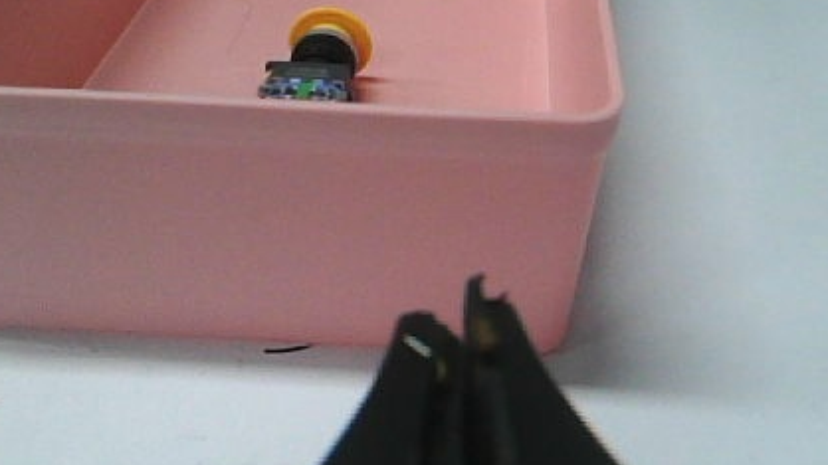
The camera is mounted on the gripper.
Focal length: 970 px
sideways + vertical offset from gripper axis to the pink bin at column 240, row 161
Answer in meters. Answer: Move 0.061 meters to the left and 0.038 meters down.
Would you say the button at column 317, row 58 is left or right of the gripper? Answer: Hmm, left.
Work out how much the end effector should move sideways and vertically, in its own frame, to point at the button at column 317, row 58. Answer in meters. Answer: Aligning the claw with the button at column 317, row 58 in gripper coordinates takes 0.060 meters to the left and 0.055 meters down.
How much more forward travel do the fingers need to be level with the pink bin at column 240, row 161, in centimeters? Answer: 15.8 centimeters.
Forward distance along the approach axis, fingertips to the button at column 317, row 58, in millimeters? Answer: 311 millimeters forward.
